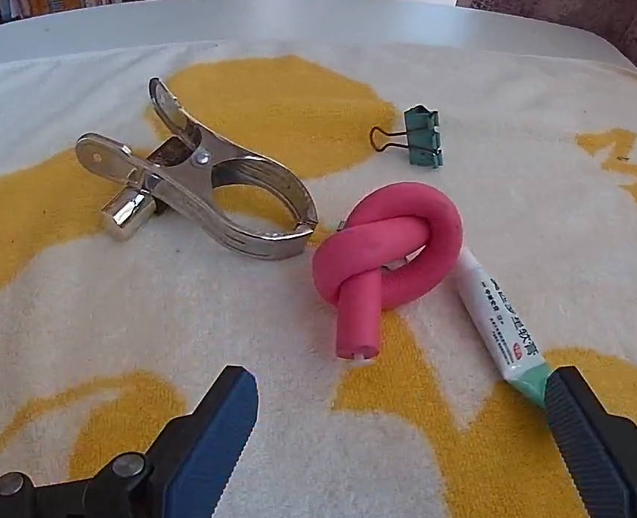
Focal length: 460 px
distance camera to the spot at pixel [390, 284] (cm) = 17.6
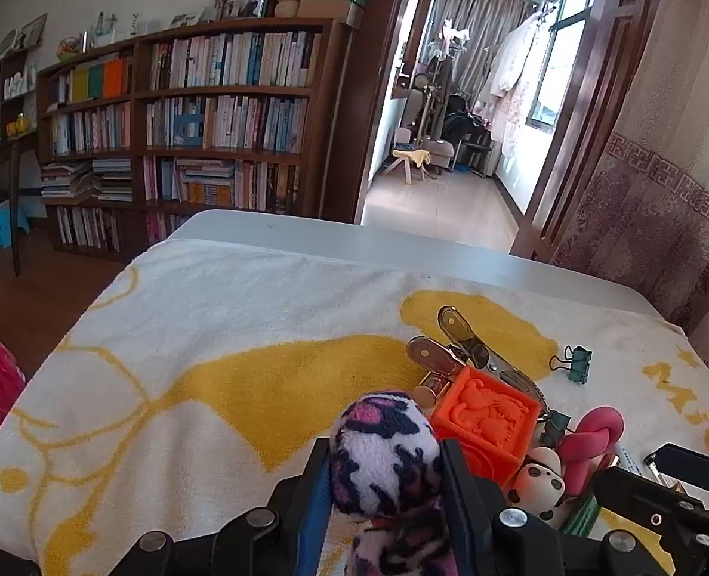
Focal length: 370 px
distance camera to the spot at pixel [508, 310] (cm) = 37.8
